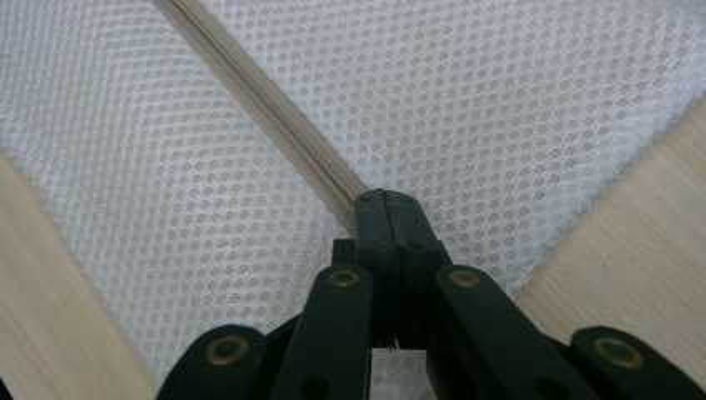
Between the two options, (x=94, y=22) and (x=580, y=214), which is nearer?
(x=580, y=214)

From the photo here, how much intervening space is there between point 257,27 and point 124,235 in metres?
0.085

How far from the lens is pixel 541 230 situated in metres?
0.105

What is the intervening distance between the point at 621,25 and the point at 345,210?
101mm

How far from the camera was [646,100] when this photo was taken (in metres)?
0.105

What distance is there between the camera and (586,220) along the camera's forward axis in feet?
0.348

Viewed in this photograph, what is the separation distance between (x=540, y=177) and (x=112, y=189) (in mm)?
140

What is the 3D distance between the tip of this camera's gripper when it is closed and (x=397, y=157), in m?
0.020

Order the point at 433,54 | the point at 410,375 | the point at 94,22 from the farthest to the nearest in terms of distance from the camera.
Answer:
the point at 94,22, the point at 433,54, the point at 410,375

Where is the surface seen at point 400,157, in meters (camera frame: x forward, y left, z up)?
(0.114, -0.015, 0.013)

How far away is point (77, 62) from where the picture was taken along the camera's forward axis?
13.5 cm

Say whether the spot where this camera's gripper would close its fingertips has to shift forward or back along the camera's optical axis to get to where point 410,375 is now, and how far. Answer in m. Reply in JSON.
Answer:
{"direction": "back", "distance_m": 0.021}

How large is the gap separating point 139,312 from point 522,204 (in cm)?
12.6

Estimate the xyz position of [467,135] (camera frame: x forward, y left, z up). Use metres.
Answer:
(0.111, -0.035, 0.020)

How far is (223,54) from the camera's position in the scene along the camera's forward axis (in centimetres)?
12.7

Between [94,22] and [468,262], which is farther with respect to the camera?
[94,22]

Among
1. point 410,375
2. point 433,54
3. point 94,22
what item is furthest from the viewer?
point 94,22

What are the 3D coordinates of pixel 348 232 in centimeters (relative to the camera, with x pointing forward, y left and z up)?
(10.1, 0.1, -0.9)

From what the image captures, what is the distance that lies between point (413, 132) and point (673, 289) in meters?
0.086

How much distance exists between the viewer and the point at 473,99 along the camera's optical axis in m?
0.112

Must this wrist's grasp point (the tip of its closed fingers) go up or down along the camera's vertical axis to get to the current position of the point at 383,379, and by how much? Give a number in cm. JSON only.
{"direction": "down", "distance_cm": 4.0}

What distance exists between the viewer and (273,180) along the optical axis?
11.8cm

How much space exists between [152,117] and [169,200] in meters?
0.031

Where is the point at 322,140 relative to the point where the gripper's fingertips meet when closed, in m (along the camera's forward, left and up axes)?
(0.005, 0.019, 0.026)

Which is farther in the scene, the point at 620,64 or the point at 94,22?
the point at 94,22

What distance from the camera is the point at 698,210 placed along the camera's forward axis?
4.07 inches

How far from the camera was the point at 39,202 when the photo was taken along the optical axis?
0.130m
